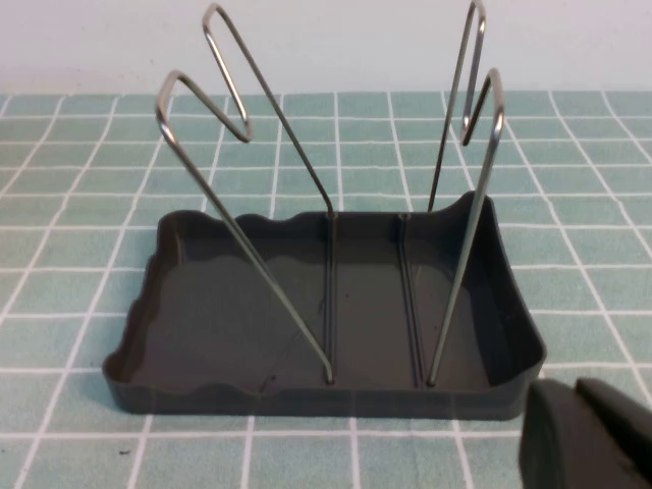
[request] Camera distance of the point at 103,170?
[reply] approx. 0.484 metres
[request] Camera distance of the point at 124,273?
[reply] approx. 0.385 metres
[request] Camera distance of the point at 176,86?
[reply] approx. 0.594 metres
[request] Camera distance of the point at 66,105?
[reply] approx. 0.572 metres
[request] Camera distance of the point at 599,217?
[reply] approx. 0.438 metres
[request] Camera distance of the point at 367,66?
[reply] approx. 0.574 metres
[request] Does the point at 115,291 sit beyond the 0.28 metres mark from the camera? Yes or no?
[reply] yes
